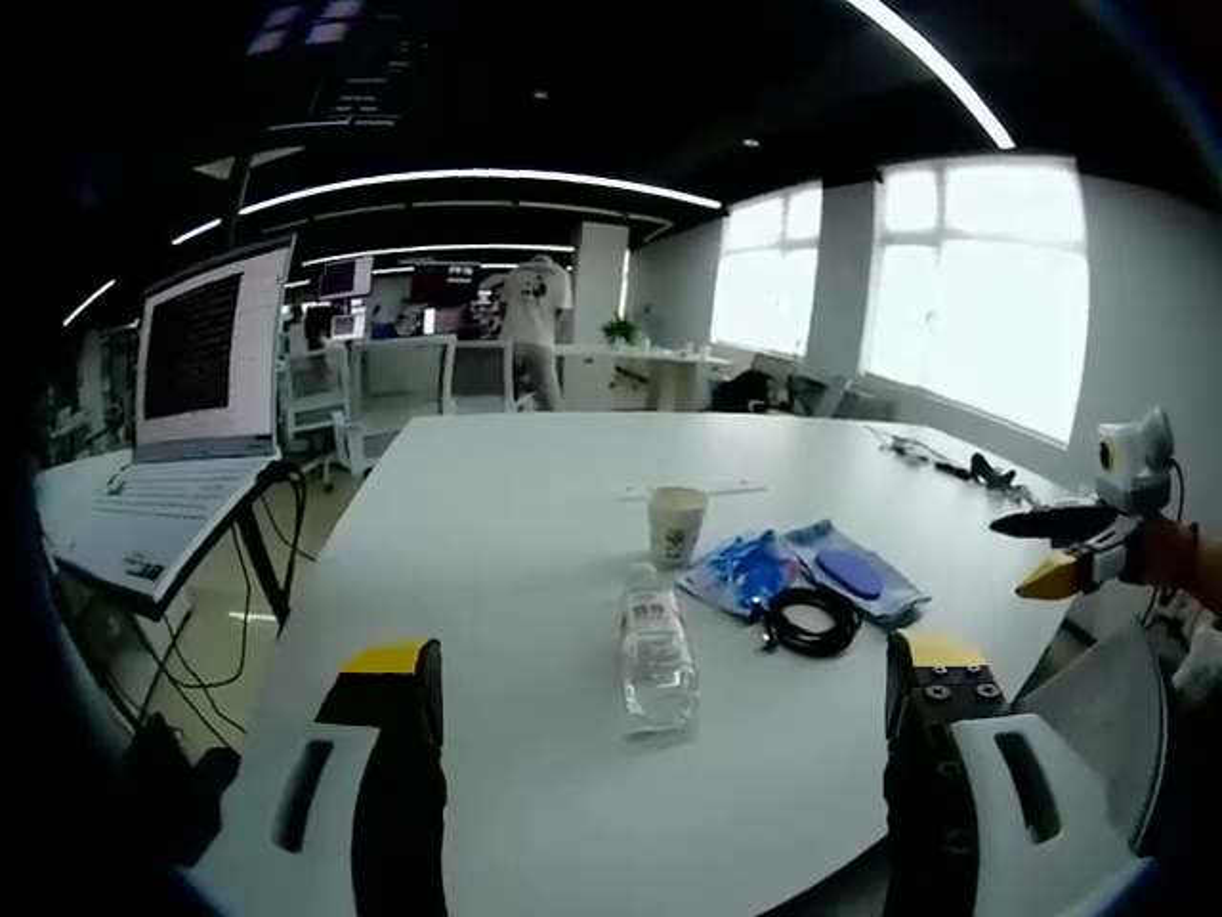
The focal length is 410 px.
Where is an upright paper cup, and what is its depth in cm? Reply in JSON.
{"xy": [676, 526], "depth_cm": 45.4}
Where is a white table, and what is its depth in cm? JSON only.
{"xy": [497, 575], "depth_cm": 42.0}
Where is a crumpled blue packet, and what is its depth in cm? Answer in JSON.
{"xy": [749, 570], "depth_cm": 45.2}
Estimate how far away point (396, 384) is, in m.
1.32
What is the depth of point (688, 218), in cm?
487.8
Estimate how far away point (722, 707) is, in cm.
28.6
